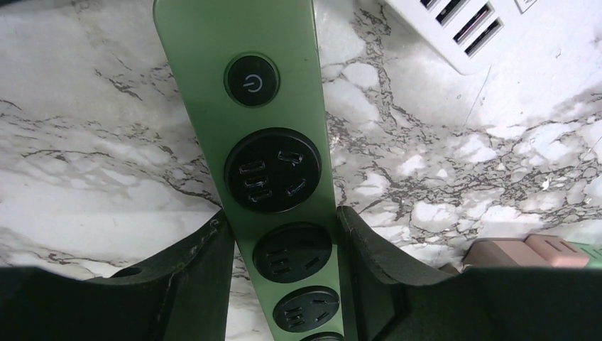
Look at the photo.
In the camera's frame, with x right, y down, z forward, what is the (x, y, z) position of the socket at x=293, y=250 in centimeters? (-0.5, 3.4, 13.6)
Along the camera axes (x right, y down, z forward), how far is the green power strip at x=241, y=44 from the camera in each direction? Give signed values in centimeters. (-1.8, -3.8, 8.9)
